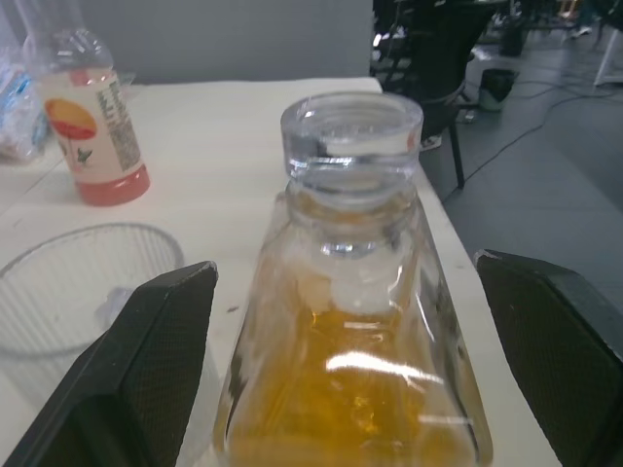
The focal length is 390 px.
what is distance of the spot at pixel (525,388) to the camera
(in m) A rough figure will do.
About 0.08 m.
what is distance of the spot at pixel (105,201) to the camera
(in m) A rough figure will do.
About 0.34 m.
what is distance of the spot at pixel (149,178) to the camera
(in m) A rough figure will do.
About 0.38 m.
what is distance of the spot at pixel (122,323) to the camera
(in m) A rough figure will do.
About 0.07 m.
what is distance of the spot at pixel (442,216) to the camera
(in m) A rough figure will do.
About 0.29 m.
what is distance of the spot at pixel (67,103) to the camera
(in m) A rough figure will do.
About 0.29 m.
